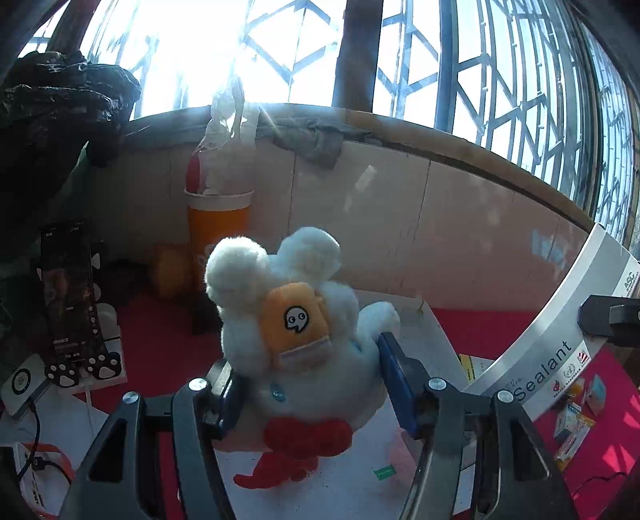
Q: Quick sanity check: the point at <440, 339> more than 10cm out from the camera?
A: Yes.
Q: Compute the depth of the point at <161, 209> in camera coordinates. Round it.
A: 33cm.
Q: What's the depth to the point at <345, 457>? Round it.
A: 17cm.
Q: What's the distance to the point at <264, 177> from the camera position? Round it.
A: 32cm.
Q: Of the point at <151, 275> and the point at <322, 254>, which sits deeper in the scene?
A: The point at <151, 275>.
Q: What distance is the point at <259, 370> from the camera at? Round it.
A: 8cm.
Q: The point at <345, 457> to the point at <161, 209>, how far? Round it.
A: 42cm.
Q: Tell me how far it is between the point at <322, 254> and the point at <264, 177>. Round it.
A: 26cm.
